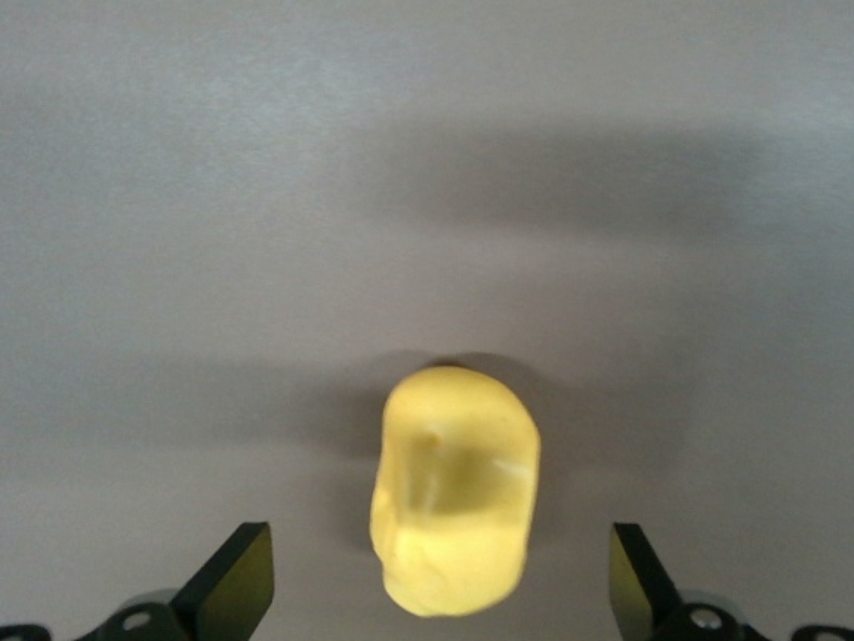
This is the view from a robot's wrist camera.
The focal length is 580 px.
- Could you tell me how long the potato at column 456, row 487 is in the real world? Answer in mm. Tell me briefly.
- Taking its longest dimension, the potato at column 456, row 487 measures about 79 mm.
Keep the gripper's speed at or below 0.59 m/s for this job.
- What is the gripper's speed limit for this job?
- 0.59 m/s
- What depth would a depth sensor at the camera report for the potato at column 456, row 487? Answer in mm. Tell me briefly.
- The potato at column 456, row 487 has a depth from the camera of 167 mm.
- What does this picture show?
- A smooth yellow lump lies on a plain grey surface, with two dark gripper fingers at the bottom edge of the view.
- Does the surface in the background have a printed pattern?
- No, it is plain, with only soft shadows and light patches on it.
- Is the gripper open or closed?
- Open
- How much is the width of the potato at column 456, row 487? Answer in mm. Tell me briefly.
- The span of the potato at column 456, row 487 from edge to edge is 50 mm.
